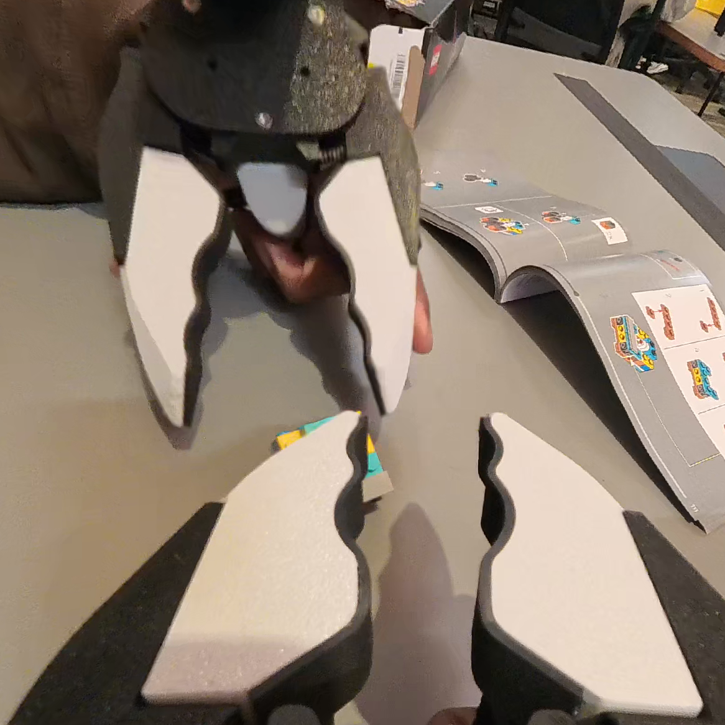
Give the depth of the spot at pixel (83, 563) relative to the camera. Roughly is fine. 17 cm
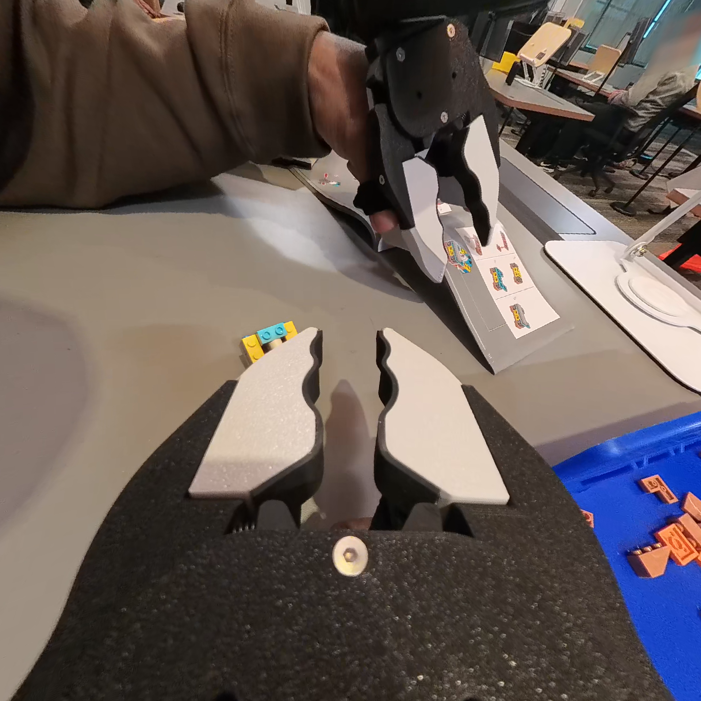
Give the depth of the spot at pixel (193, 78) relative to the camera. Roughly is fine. 21 cm
